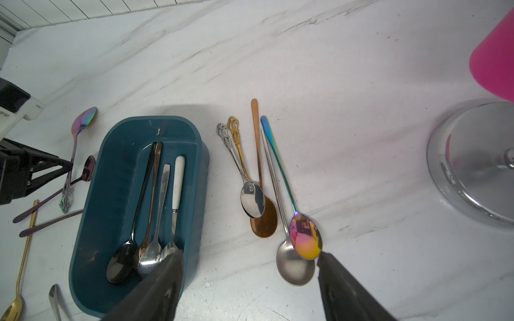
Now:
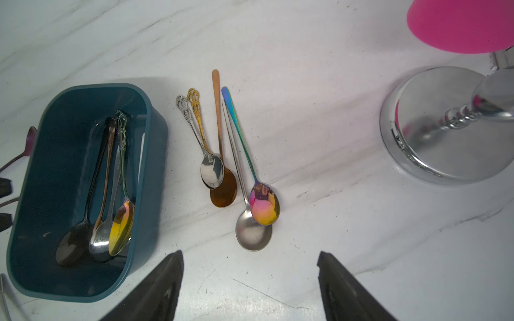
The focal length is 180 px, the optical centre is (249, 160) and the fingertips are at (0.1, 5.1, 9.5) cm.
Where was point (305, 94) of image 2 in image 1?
[346, 125]
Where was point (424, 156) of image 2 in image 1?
[476, 194]
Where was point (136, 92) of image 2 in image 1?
[184, 123]
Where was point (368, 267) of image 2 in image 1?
[418, 312]
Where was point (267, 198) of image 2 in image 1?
[310, 233]
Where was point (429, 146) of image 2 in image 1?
[481, 183]
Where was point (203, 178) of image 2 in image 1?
[244, 206]
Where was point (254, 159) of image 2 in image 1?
[293, 189]
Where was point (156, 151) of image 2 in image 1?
[201, 179]
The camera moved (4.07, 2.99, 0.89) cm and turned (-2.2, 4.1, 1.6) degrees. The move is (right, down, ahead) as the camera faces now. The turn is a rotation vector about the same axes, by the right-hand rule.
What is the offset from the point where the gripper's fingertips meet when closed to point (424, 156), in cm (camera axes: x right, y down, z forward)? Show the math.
In image 1: (476, 194)
Lens distortion: small
With the camera's turn undone = (476, 194) rotated by (2.2, -4.1, -1.6) degrees = (445, 179)
Disparity in y = 179 − 156 = 23 px
Pixels from centre = 179 − 160 = 19 px
Depth = (focal length × move down − pixels from centre × move ahead) ÷ disparity = (180 × 2.99 − 19 × 0.89) ÷ 23 = (538.2 − 16.91) ÷ 23 = 521.29 ÷ 23 = 22.7 cm
Right of the camera = (x − centre x) × depth ÷ focal length = (424 − 249) × 22.7 ÷ 180 = 22.1 cm
Down from the camera = (y − centre y) × depth ÷ focal length = (156 − 160) × 22.7 ÷ 180 = -0.5 cm
From the fingertips = (right, down, depth) − fingertips = (22.1, -0.5, 22.7) − (0.1, 5.1, 9.5) = (22.0, -5.6, 13.2) cm
Between the fingers? no
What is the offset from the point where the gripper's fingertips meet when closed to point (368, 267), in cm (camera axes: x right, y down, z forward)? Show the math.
In image 1: (418, 312)
Lens distortion: small
With the camera's turn undone = (418, 312) rotated by (2.2, -4.1, -1.6) degrees = (395, 288)
Disparity in x = 395 − 368 = 27 px
Pixels from centre = 395 − 249 = 146 px
Depth = (focal length × move right − pixels from centre × move ahead) ÷ disparity = (180 × 4.07 − 146 × 0.89) ÷ 27 = (732.6 − 129.94) ÷ 27 = 602.66 ÷ 27 = 22.3 cm
Right of the camera ≈ 14.7 cm
Down from the camera ≈ 12.4 cm
From the fingertips = (right, down, depth) − fingertips = (14.7, 12.4, 22.3) − (0.1, 5.1, 9.5) = (14.6, 7.3, 12.8) cm
Between the fingers? no
